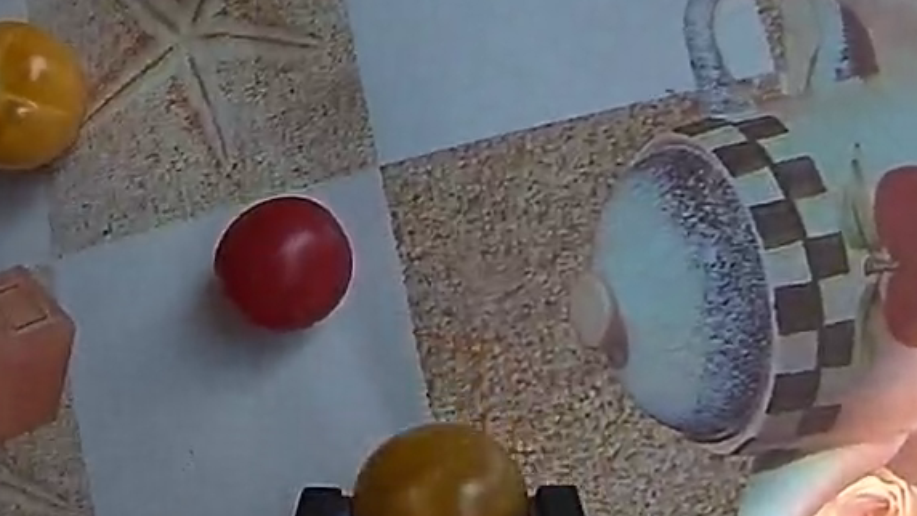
From this photo, how wide is the red tomato at column 282, row 258 (centimetres)?
1.9 cm

I want to know how far the red tomato at column 282, row 258 is from the fruit at column 16, row 93. Use centimetres.
5.3 cm

Along the viewing direction, how far away is the fruit at column 16, row 93 (centimetres)?
14.7 cm

